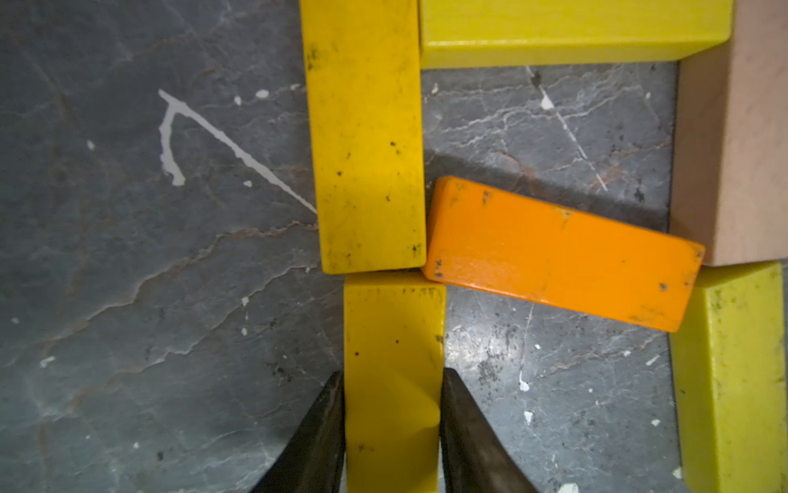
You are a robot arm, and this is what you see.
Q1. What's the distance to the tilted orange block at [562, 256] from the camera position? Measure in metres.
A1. 0.081 metres.

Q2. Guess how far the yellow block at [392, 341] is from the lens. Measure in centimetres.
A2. 7.8 centimetres.

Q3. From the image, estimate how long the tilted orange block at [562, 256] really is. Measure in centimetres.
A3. 8.7 centimetres.

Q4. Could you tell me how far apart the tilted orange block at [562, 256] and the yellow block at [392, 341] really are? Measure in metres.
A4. 0.055 metres.

